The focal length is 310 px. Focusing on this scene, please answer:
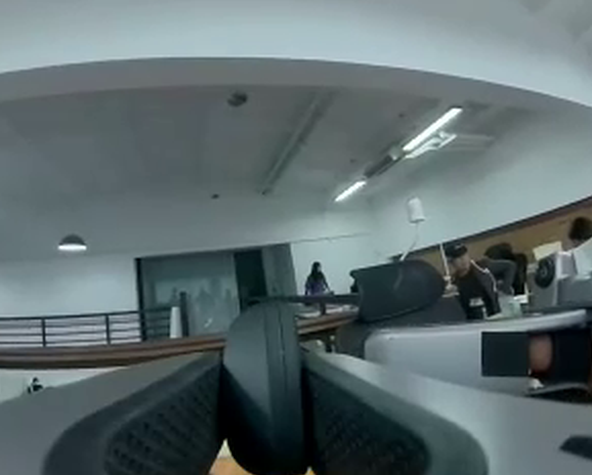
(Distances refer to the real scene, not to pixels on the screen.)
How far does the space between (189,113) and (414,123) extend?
405.6 centimetres

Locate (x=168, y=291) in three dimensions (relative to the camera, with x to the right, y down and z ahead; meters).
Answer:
(-2.631, 1.175, 6.139)

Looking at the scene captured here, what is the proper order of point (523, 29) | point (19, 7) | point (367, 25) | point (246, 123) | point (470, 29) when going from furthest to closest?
1. point (246, 123)
2. point (523, 29)
3. point (470, 29)
4. point (367, 25)
5. point (19, 7)

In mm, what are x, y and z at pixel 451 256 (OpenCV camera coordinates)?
(1588, 215, 3048)

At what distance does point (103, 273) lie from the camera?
5.565m

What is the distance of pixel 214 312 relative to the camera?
633.8 centimetres

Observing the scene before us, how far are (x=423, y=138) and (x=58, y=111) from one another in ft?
18.121

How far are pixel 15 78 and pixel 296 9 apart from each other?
162.5cm

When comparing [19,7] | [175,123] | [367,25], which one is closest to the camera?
[19,7]

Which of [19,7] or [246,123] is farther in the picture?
[246,123]

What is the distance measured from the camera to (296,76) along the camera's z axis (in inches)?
64.37

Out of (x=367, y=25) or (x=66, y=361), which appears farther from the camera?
(x=367, y=25)

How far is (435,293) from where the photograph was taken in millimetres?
1119

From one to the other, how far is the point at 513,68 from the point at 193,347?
3.170m

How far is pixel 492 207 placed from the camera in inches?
222.79

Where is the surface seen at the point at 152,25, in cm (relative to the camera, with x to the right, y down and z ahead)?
(-72.2, -108.8, 127.2)

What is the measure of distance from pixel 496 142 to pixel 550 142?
1.100 meters

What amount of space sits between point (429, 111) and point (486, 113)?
1077 mm

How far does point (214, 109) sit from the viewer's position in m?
3.795

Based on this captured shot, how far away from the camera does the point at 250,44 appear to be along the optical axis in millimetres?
1426

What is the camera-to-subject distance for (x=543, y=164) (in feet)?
14.981

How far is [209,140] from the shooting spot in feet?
14.727

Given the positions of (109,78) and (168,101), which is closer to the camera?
(109,78)
